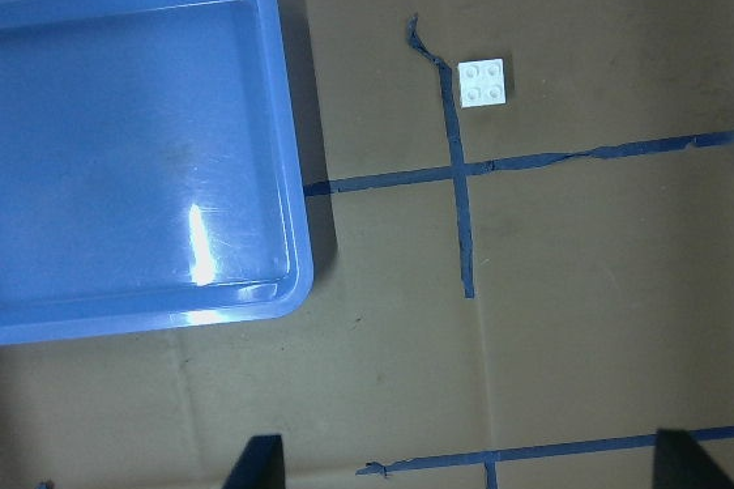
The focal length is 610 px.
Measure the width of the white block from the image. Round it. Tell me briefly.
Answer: About 3 cm.
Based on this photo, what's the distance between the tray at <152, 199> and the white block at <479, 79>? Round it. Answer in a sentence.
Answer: They're about 27 cm apart.
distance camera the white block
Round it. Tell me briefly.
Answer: 44 cm or so.
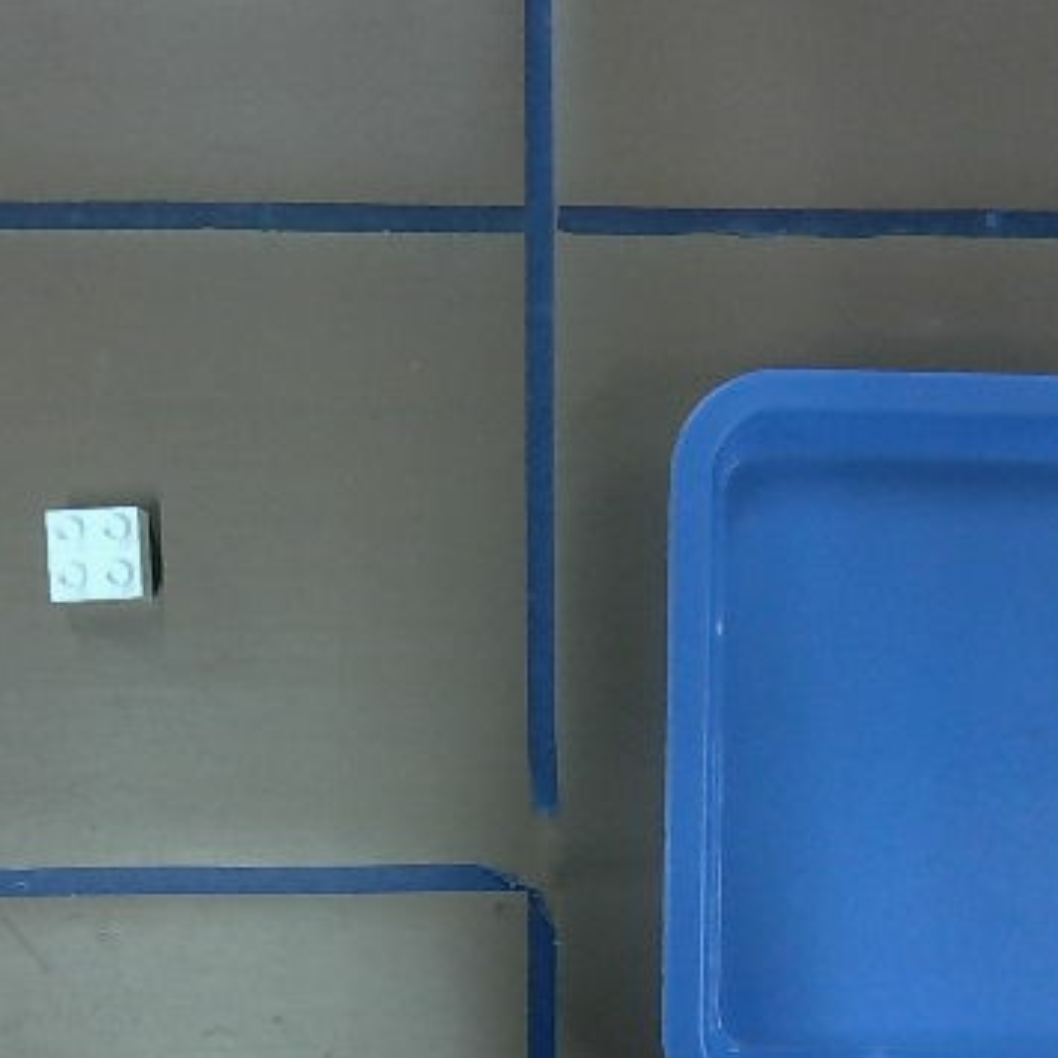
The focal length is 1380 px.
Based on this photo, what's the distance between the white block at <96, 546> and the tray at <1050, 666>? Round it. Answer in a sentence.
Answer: They're about 35 cm apart.
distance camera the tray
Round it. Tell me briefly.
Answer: 51 cm or so.
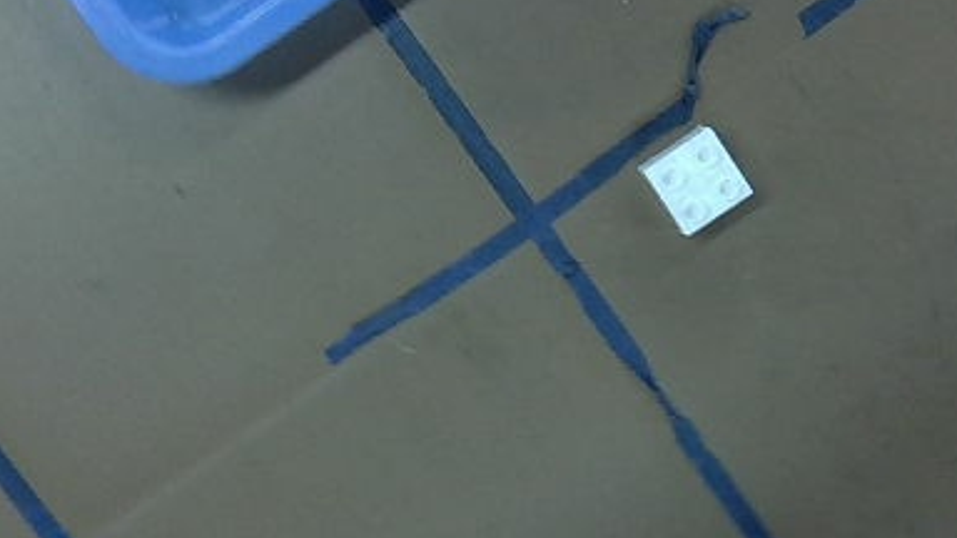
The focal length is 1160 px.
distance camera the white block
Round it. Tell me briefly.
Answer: 45 cm or so.
